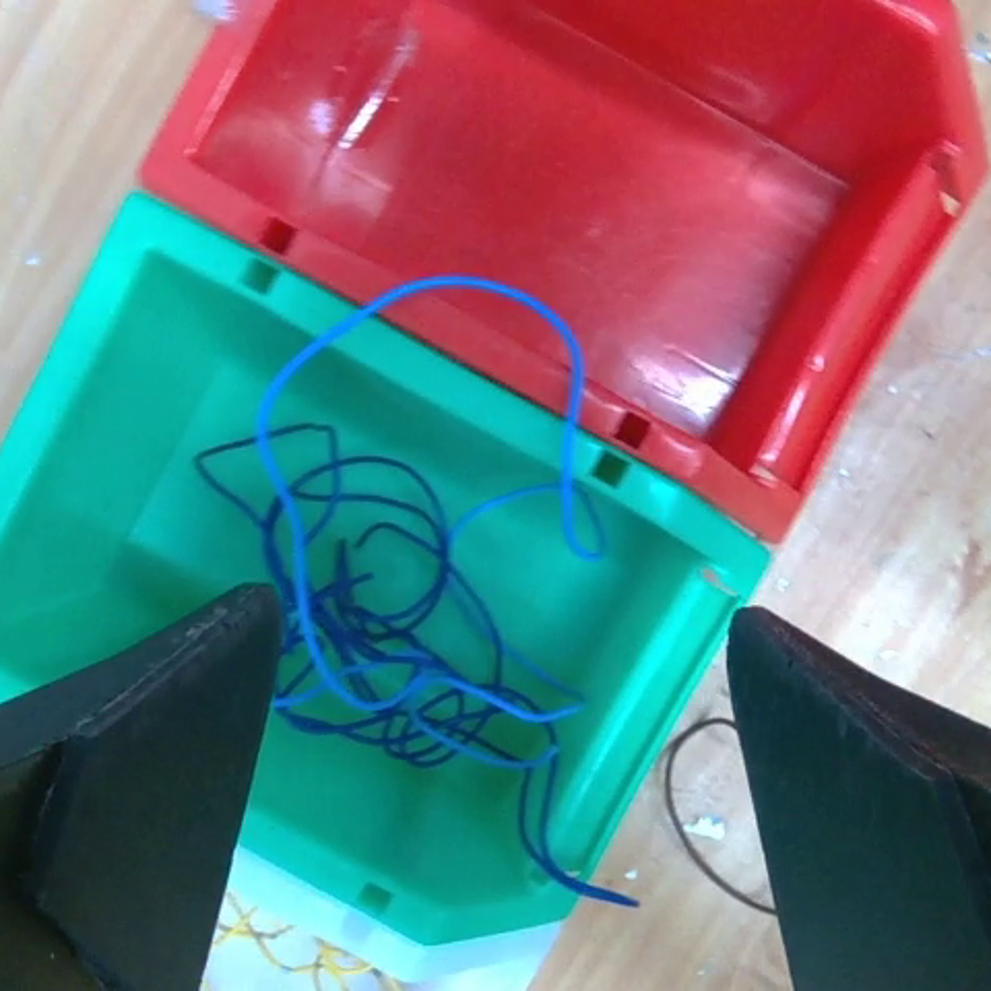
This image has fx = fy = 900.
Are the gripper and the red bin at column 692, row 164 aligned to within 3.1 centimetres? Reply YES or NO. NO
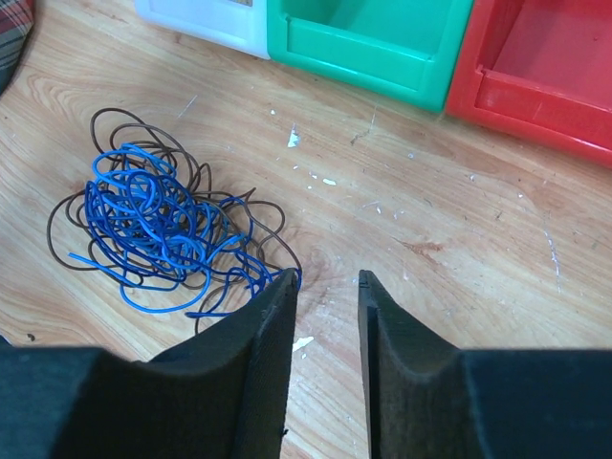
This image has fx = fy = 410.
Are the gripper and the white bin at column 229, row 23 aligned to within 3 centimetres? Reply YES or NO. NO
